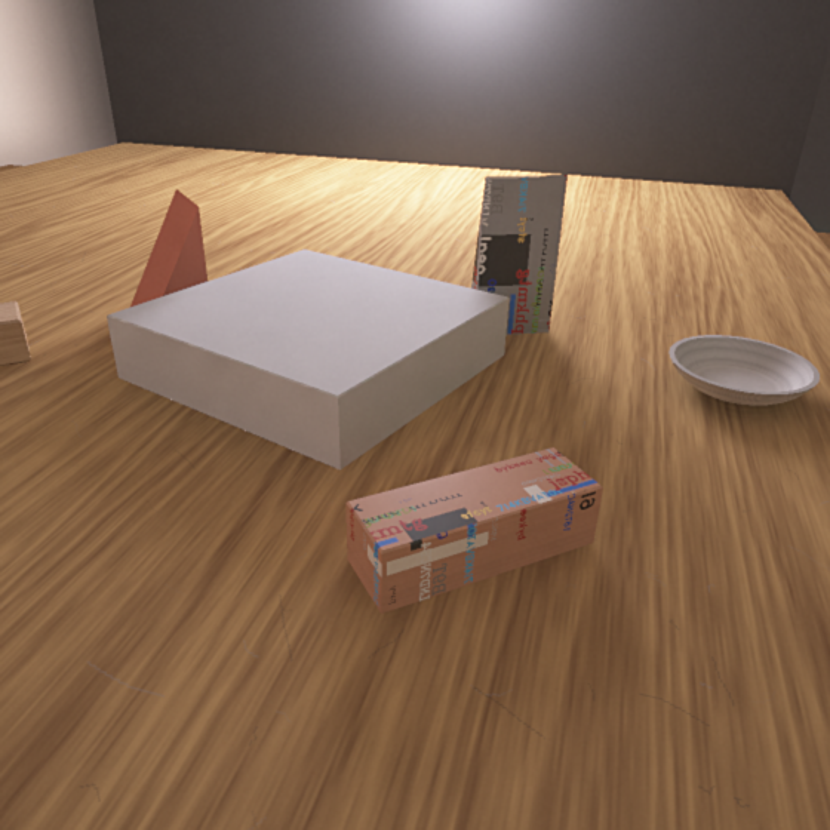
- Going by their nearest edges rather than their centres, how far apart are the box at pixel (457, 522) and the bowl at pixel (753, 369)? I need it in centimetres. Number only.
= 13
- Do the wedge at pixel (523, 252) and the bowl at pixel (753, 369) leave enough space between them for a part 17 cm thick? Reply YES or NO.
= NO
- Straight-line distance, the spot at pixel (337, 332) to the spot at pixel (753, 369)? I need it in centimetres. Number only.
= 26
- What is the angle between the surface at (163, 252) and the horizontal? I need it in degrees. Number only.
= 61
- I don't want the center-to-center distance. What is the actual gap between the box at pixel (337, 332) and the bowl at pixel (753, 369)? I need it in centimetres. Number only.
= 10
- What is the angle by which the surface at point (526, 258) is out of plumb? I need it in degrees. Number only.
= 0
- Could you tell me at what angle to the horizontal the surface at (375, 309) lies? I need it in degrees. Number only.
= 0
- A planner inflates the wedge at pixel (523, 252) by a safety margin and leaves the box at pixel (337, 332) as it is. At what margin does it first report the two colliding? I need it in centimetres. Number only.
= 2
